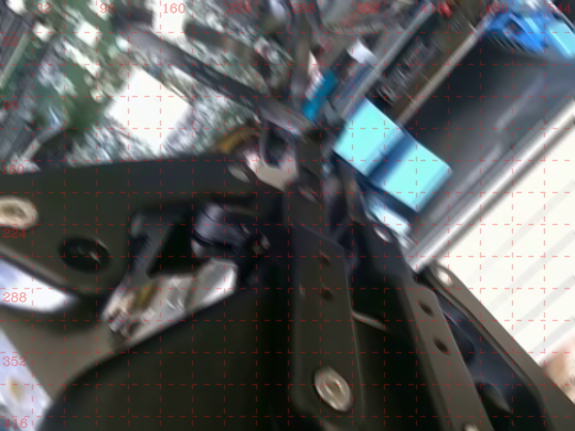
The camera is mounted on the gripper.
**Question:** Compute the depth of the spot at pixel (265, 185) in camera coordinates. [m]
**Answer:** approximately 0.115 m

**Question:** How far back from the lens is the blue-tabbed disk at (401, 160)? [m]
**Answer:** approximately 0.201 m

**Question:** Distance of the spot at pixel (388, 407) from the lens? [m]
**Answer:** approximately 0.075 m

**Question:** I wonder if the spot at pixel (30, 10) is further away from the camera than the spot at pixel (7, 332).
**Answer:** yes

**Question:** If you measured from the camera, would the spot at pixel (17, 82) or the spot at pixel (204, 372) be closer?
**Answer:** the spot at pixel (204, 372)

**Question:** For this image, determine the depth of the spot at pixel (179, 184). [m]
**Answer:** approximately 0.097 m

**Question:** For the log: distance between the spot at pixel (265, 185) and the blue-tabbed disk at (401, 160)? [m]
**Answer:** approximately 0.105 m

